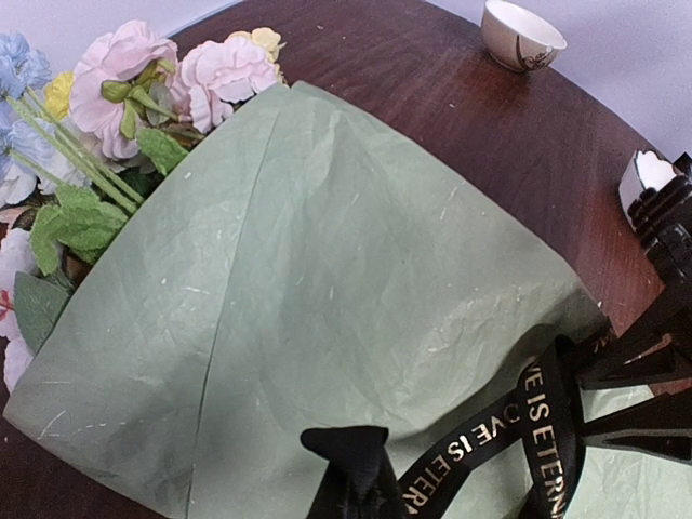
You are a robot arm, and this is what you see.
Which is closer to the camera if you compare pixel (401, 415) and pixel (623, 127)? Tell me briefly.

Pixel (401, 415), by the look of it.

How far away does pixel (642, 429) sit from the point where this was shot? Measure in inches. Tell me briefly.

Somewhere near 4.3 inches.

What's the camera's distance to pixel (78, 134)? Measure in inches. Tell me briefly.

6.3 inches, roughly.

Depth reading at pixel (180, 431)? Measure in inches. Tell me briefly.

Around 5.7 inches.

Could you estimate how far pixel (371, 47) is from the camera? Measure in inches. Tell me briefly.

It's 14.1 inches away.

depth from camera for pixel (579, 439)
Measure in inches. Tell me briefly.

I'd say 5.4 inches.

In three-dimensional space, how far apart are pixel (371, 47) and pixel (401, 415)? Measure in inches. Tell me briefly.

Close to 14.8 inches.

